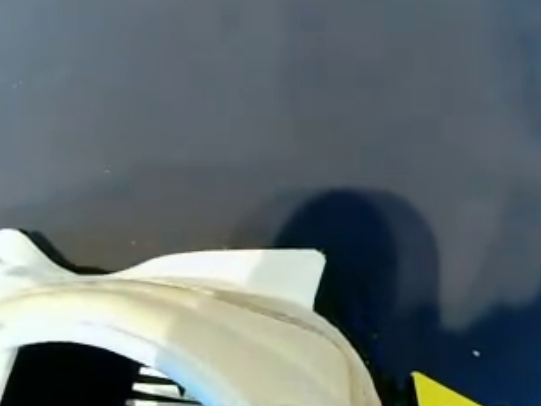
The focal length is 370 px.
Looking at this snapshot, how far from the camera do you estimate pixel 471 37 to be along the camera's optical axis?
0.518 feet

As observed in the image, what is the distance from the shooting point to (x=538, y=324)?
0.432ft

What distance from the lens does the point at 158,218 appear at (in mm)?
161

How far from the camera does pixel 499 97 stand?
0.495ft

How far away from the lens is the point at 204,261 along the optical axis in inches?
4.67

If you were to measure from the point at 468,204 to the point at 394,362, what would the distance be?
0.08 m

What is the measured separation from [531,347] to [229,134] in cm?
17.1

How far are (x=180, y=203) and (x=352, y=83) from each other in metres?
0.09

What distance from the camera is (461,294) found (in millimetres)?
139

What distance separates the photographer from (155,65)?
175 millimetres

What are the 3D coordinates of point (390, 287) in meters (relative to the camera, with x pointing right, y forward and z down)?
(0.049, 0.144, 0.035)

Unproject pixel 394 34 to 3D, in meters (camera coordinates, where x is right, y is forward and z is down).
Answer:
(0.055, 0.162, -0.085)

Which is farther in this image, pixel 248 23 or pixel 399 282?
pixel 248 23

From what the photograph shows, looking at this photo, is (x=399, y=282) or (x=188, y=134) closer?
(x=399, y=282)

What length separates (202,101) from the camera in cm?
16.8

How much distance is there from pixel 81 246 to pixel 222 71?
106mm

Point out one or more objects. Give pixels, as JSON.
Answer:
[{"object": "sneaker", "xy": [271, 387]}]
